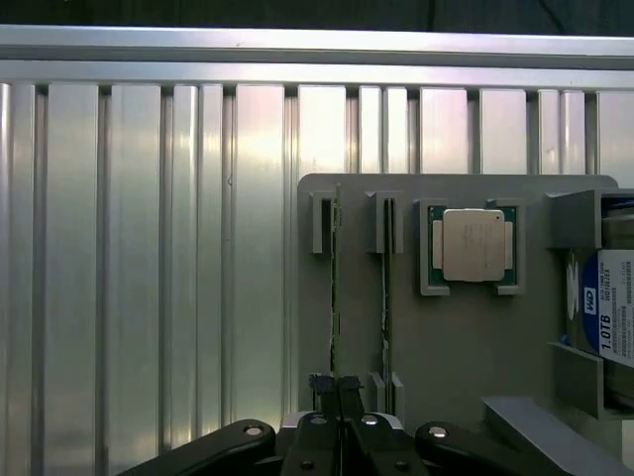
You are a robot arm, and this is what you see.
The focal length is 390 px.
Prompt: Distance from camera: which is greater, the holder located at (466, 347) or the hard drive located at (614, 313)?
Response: the holder

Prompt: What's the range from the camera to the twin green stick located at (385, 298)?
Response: 236 mm

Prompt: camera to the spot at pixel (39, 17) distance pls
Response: 1086 mm

